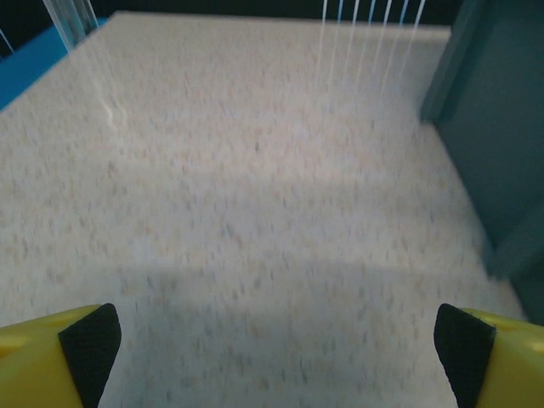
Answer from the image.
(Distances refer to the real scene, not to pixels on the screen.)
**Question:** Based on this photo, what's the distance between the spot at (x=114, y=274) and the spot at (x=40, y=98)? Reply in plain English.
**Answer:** Between the spot at (x=114, y=274) and the spot at (x=40, y=98), the distance is 8.4 in.

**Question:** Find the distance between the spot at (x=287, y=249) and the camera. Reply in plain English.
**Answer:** From the lens, the spot at (x=287, y=249) is about 7.3 in away.

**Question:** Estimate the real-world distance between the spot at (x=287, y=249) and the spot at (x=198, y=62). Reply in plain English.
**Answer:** The estimated distance from the spot at (x=198, y=62) to the spot at (x=287, y=249) is 9.4 in.

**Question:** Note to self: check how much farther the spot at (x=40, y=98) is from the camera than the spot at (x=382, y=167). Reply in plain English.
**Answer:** The extra depth of the spot at (x=40, y=98) over the spot at (x=382, y=167) is 2.4 in.

